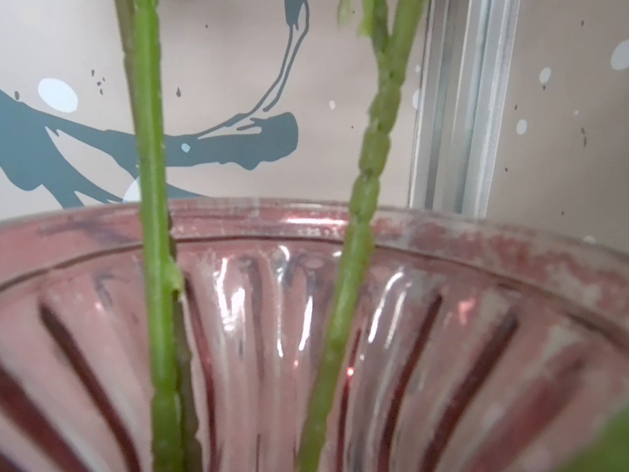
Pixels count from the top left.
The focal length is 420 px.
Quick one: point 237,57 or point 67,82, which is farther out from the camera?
point 237,57
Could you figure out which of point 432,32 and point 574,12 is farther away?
point 432,32
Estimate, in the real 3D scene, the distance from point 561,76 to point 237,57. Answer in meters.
0.185 m
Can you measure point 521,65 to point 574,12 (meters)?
0.036 m
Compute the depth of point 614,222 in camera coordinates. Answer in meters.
0.230 m
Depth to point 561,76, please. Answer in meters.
0.256 m
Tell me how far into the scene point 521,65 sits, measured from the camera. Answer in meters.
0.280 m
